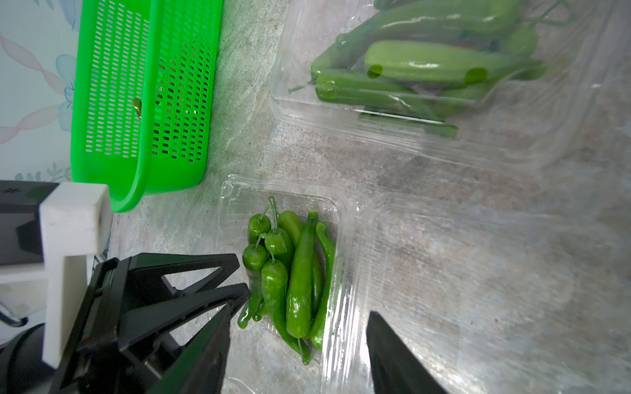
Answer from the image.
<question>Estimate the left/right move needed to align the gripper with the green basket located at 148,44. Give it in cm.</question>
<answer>left 15.4 cm</answer>
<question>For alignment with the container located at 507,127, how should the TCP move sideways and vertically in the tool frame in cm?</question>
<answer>right 13.5 cm, then up 6.1 cm</answer>
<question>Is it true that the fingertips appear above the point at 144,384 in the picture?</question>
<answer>yep</answer>
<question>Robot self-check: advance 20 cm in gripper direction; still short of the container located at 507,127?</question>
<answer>nope</answer>
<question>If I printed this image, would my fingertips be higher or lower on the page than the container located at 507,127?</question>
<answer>lower</answer>
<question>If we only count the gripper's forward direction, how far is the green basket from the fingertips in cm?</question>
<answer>roughly 19.4 cm</answer>
